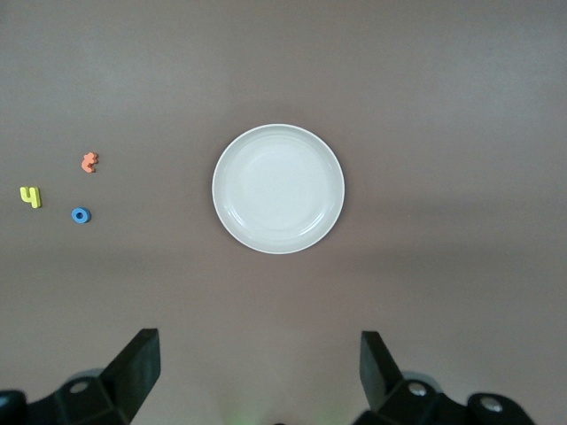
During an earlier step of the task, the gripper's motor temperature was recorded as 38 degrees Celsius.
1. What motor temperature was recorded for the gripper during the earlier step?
The recorded motor temperature was 38 degrees Celsius.
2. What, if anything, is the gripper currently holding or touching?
Nothing; it is empty.
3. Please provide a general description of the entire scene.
A round white plate rests near the center of a plain grayish surface. To its left lie three small character-shaped pieces in orange, yellow, and blue. Two black gripper fingers extend into view from the bottom edge.
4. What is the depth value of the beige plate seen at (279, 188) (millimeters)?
536 millimeters.
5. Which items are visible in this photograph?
A plate, three small colored character-shaped pieces, and two black gripper fingers are visible.
